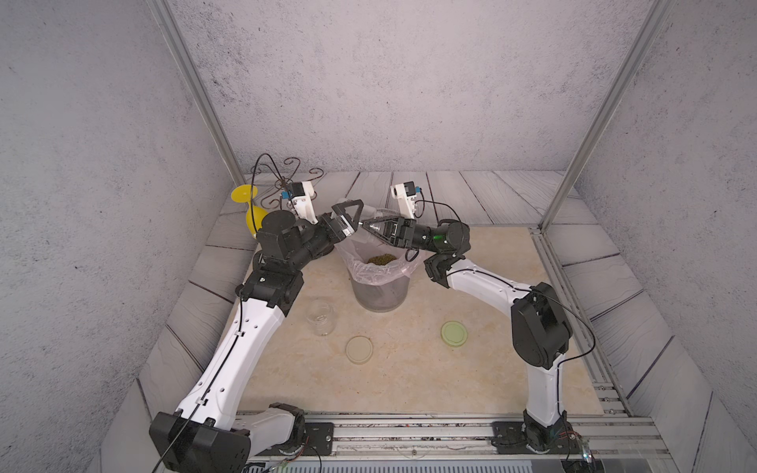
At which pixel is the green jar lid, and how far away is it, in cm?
(453, 332), 92.6 cm
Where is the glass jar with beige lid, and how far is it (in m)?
(322, 321), 0.867 m
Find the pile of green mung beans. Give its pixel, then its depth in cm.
(386, 258), 102.8 cm
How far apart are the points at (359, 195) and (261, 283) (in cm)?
71.6
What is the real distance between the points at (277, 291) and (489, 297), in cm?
39.6
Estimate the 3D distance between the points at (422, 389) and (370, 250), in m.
0.444
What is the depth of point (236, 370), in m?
0.420
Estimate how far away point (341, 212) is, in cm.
57.5
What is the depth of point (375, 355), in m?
0.890
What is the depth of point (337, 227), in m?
0.593
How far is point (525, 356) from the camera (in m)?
0.548
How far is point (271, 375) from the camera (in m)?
0.858
